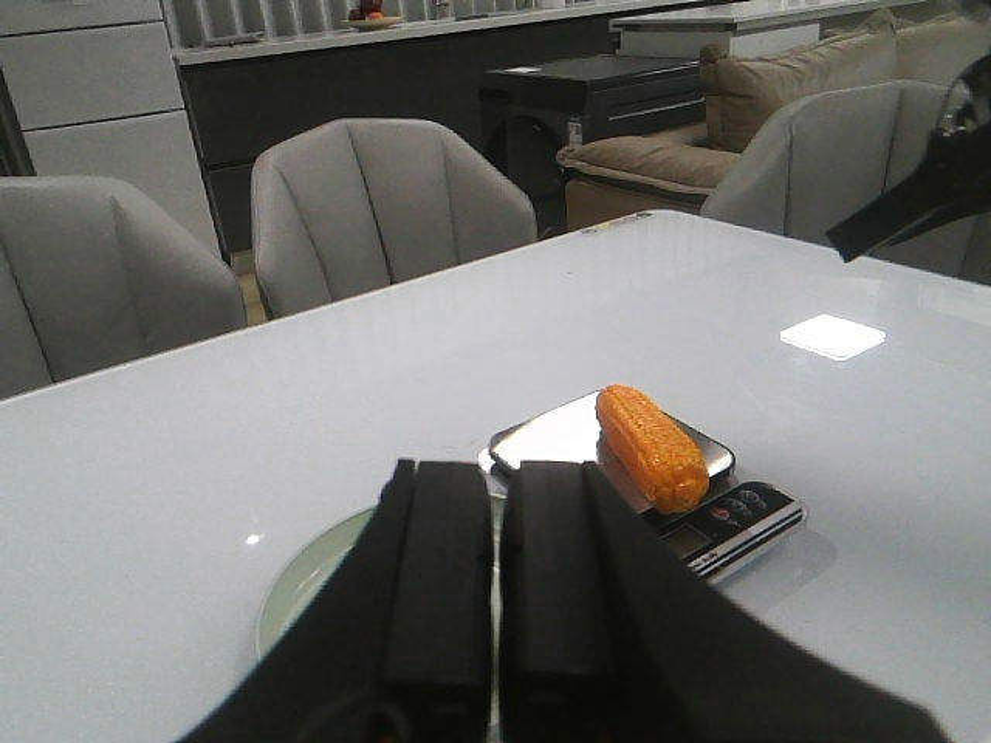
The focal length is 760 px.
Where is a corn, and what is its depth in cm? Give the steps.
Location: (658, 455)
Opposite edges: (625, 467), (676, 424)
Span in the image = √((676 - 625)² + (467 - 424)²) = 67 px
Real span ≈ 4.4 cm
Depth = focal length × real span / span in the image = 760 × 4.4 / 67 = 49.9 cm
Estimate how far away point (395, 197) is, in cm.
129.5
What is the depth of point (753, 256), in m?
0.99
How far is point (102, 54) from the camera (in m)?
2.82
